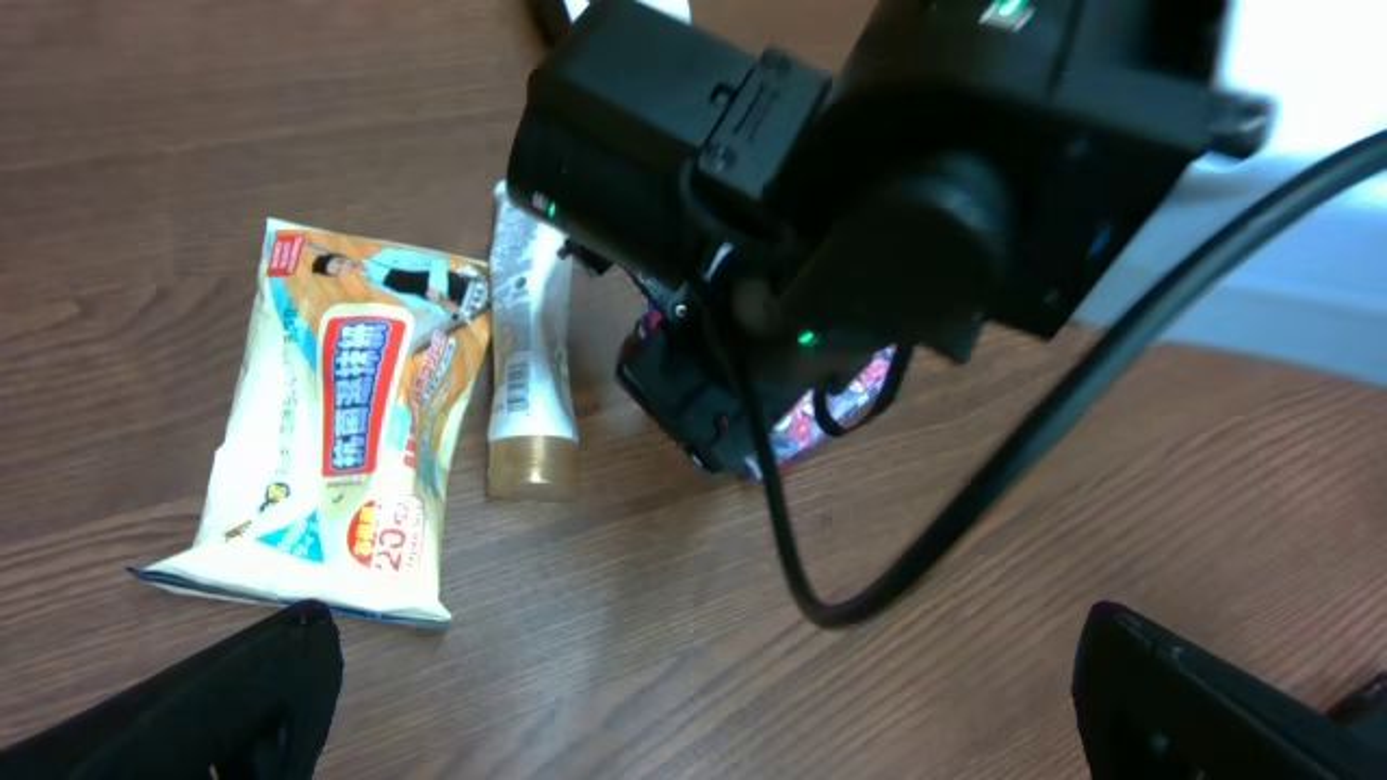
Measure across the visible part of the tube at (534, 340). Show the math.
Actual size ≈ 3.8 cm
Edges: (494, 340), (565, 340)
Size in the image = 565 - 494 = 71 px
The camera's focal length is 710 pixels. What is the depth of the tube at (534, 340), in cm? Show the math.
Distance from the camera = focal length * actual size / size in the image = 710 * 3.8 / 71 = 38.0 cm
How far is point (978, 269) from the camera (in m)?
0.14
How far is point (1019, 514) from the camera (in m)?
0.48
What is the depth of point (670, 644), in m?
0.39
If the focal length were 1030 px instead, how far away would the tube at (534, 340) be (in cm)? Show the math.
Distance from the camera = focal length * actual size / size in the image = 1030 * 3.8 / 71 = 55.1 cm
